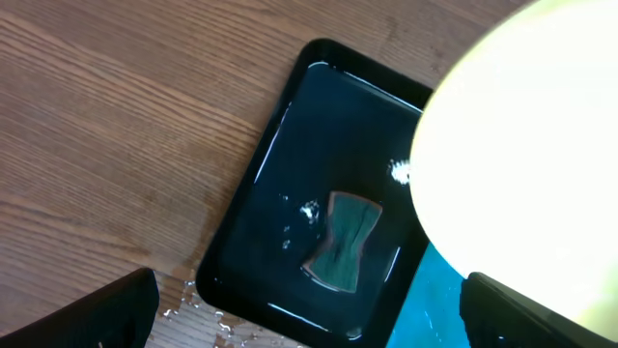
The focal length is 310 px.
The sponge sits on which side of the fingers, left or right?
It's right for the sponge.

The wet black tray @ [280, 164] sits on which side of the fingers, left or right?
It's left for the wet black tray.

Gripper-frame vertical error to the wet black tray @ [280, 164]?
You'd move 6.1 cm down.

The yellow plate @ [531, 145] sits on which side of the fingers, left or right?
It's right for the yellow plate.

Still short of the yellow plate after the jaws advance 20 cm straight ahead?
No

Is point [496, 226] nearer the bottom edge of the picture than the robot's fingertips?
No.

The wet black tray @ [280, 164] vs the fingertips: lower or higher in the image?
In the image, the wet black tray @ [280, 164] appears higher than the fingertips.

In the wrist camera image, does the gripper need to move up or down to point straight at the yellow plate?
That's a move up.

